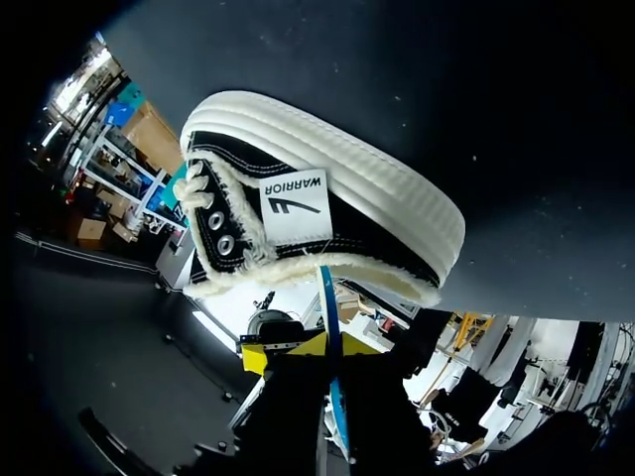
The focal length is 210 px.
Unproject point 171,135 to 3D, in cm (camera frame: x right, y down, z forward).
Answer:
(-60.7, -44.7, 52.4)

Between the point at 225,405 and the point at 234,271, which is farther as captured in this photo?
the point at 225,405

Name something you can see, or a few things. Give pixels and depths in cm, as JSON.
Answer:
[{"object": "shoe", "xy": [317, 219], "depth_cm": 9.8}]

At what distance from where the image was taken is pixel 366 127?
0.09 meters

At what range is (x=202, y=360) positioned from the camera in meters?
2.44

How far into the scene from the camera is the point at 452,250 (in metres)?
0.10

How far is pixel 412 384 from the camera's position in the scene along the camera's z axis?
2825mm

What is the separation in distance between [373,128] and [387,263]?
0.07 metres

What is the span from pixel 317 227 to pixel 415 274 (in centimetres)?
5.2

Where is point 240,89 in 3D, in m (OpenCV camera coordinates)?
(-0.063, -0.114, 0.103)

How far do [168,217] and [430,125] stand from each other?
10.439 ft

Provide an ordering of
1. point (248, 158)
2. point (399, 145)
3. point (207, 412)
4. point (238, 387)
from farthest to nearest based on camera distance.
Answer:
point (238, 387)
point (207, 412)
point (248, 158)
point (399, 145)

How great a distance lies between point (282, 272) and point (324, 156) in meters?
0.06

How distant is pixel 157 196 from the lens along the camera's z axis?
187.1 cm

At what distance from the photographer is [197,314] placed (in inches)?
109.47

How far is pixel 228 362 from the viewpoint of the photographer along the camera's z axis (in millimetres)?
2658

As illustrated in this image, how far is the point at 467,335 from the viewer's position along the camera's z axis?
2.29 meters

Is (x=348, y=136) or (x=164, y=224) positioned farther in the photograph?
(x=164, y=224)
